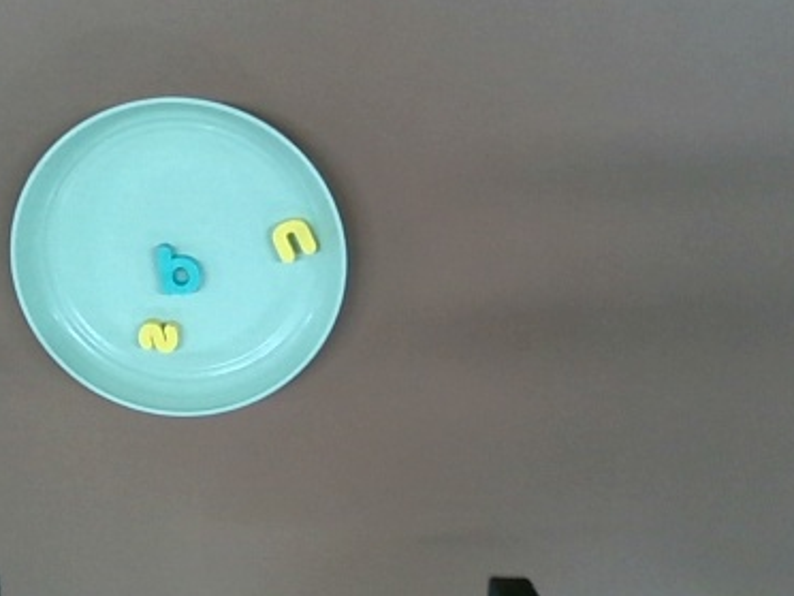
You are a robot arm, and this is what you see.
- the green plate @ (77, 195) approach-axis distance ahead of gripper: 344 mm
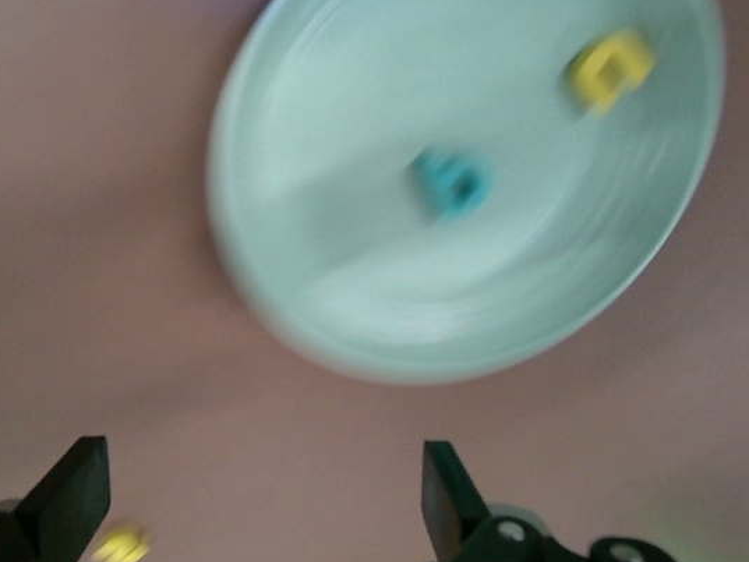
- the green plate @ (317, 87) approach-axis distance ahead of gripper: 59 mm
